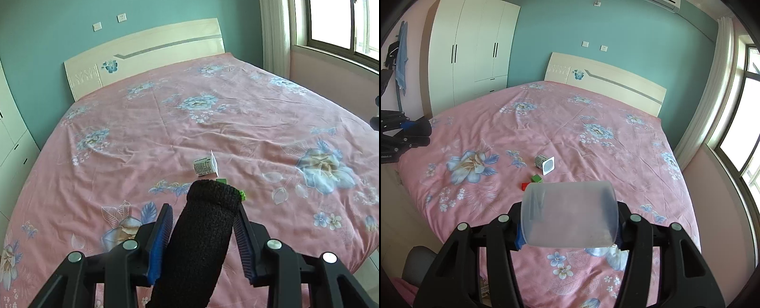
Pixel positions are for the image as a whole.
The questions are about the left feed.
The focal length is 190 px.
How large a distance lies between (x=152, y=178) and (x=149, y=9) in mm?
1923

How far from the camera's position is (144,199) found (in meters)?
0.538

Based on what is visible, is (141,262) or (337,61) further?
(337,61)

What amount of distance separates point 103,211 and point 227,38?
2.228m

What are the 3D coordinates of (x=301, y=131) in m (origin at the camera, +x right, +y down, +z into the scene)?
(0.429, -0.090, 0.640)

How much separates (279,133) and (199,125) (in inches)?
13.11

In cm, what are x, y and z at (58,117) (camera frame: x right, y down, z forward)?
(-164.9, -46.9, 193.8)

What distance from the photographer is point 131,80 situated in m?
1.769

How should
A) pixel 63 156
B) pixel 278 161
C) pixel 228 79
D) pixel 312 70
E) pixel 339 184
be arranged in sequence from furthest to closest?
pixel 312 70
pixel 228 79
pixel 63 156
pixel 278 161
pixel 339 184

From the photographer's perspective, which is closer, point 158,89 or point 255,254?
point 255,254

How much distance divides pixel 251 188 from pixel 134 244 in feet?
1.545

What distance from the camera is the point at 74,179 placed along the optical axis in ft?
2.278

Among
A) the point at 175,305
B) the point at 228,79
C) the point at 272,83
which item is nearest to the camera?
the point at 175,305

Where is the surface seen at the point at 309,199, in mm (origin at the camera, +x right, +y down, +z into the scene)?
(310, 118, 416)

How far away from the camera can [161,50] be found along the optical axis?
5.991 ft

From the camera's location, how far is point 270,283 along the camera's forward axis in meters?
0.059

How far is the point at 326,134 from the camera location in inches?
23.54

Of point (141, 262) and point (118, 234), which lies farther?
point (118, 234)

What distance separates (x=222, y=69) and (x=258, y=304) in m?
1.588

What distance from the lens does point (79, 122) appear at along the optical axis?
123.2 cm

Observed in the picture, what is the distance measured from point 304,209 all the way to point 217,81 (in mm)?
1080

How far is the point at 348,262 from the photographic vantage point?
0.892ft

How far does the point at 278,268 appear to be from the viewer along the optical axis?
0.058m
